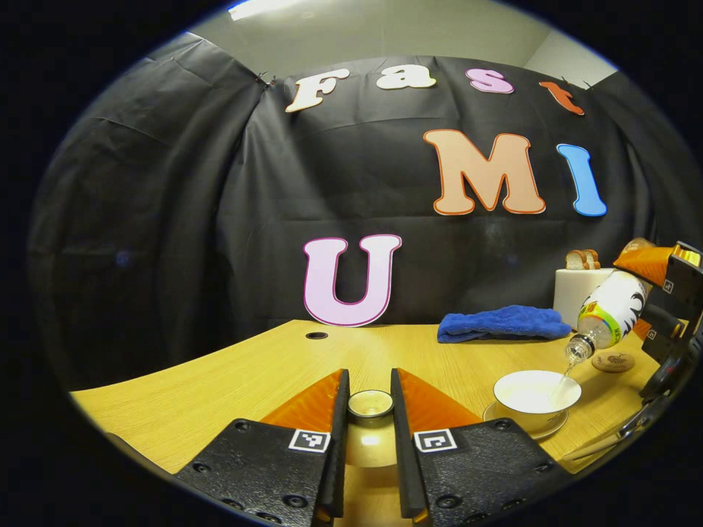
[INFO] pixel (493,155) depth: 56.6 centimeters.
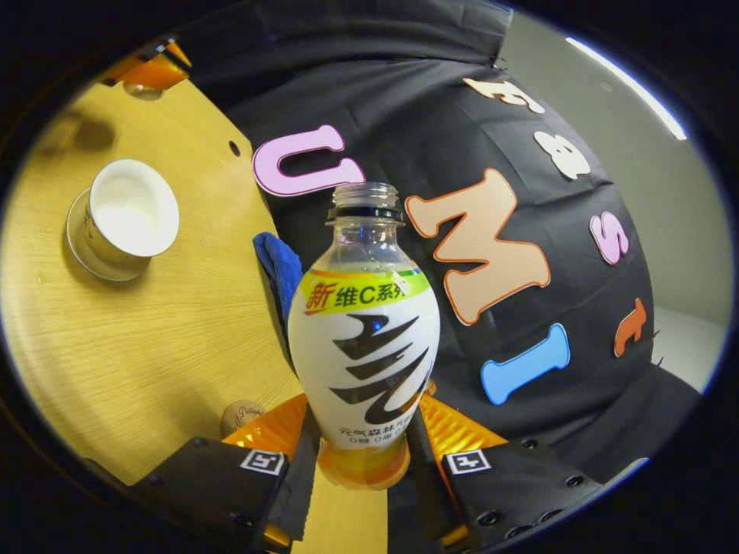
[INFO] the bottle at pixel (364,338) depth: 7.7 centimeters.
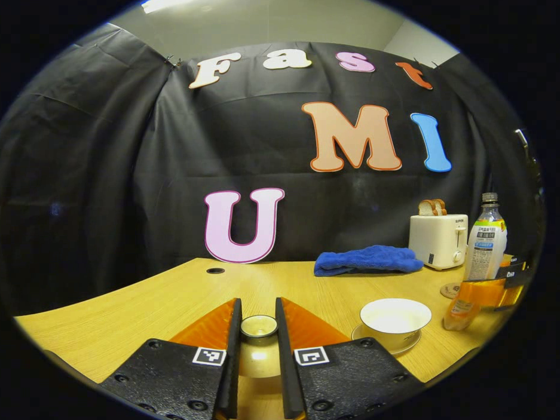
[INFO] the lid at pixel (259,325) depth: 7.9 centimeters.
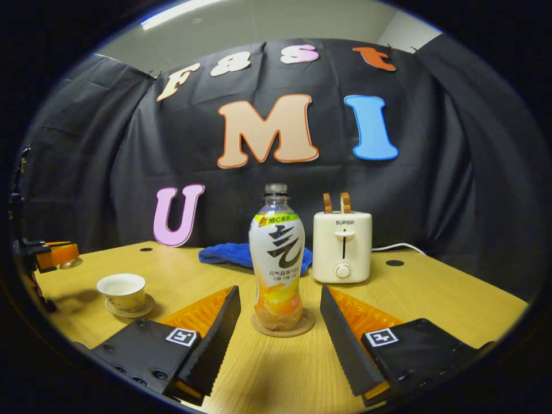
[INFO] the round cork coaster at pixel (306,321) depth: 23.0 centimeters.
